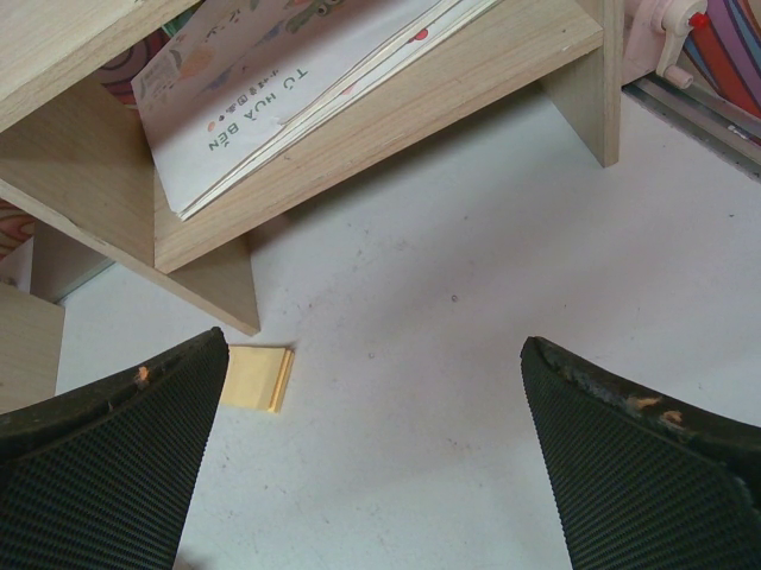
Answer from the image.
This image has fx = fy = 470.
### What's the approach distance from the fingertips to the bookshelf at pixel column 77, row 169?
A: 0.376 m B: 0.157 m C: 0.243 m
B: 0.157 m

### Looking at the image, does the white booklet sit to the right of the end effector?
A: No B: Yes
A: No

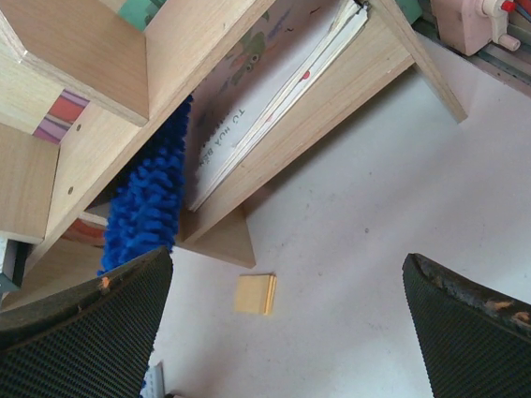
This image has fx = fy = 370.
### What's the approach distance from the fingertips to the spiral-bound notebook?
A: 0.103 m B: 0.500 m C: 0.174 m D: 0.295 m
D: 0.295 m

### Looking at the image, does the bookshelf sit to the right of the end effector?
A: Yes B: No
B: No

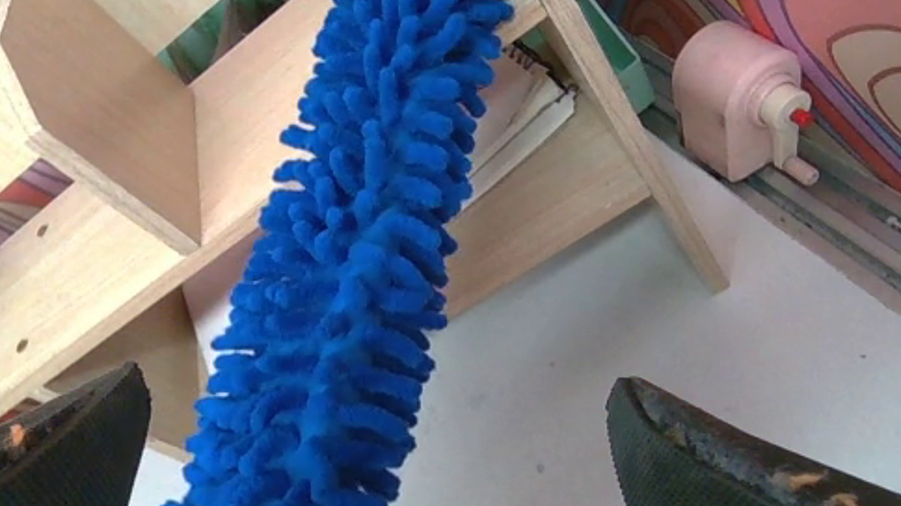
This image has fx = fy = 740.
### What's the approach distance from the fingertips to the pink dispenser?
A: 0.416 m B: 0.151 m C: 0.212 m D: 0.297 m
D: 0.297 m

### Looking at the image, does the pink dispenser sit to the right of the end effector?
A: Yes B: No
A: Yes

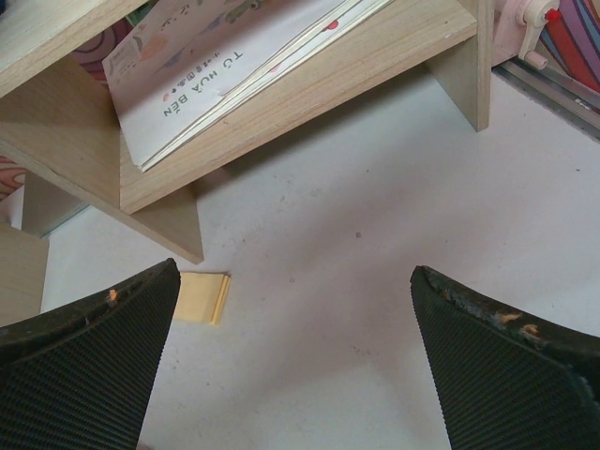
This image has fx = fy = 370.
### What's the approach distance from the fingertips to the white booklet?
A: 0.417 m B: 0.243 m
B: 0.243 m

### Looking at the image, does the bookshelf at pixel column 59, row 124 sit to the right of the end effector?
A: No B: Yes
A: No

